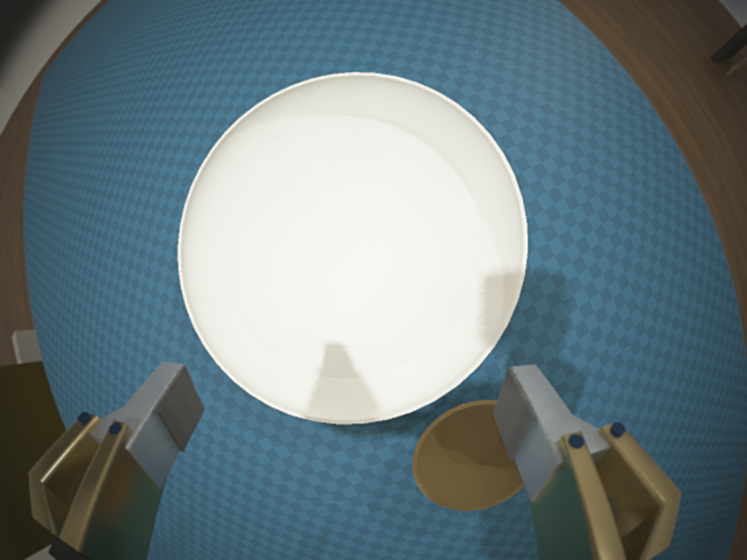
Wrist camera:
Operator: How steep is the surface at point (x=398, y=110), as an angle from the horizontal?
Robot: 23 degrees
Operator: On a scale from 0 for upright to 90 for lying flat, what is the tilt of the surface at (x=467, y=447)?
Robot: 90 degrees
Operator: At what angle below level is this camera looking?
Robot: 83 degrees
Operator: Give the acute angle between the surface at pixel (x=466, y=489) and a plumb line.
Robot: 33 degrees
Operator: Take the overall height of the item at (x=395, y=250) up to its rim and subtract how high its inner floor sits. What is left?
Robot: 0.020 m
